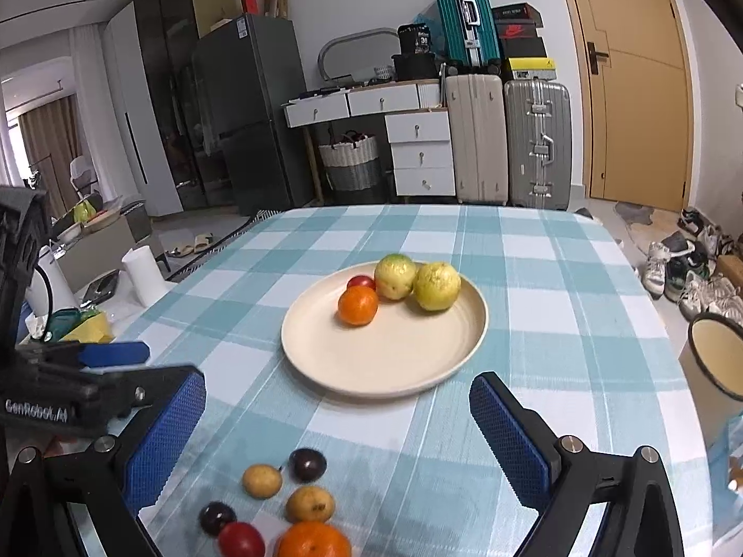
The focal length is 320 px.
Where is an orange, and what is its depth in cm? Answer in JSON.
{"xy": [359, 303], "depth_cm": 31.1}
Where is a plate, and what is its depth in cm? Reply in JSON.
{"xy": [408, 350], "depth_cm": 28.5}
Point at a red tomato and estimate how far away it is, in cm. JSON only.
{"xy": [239, 540], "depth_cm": 14.0}
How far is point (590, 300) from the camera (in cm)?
28.0
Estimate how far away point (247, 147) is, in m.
1.983
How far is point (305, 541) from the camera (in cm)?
13.2
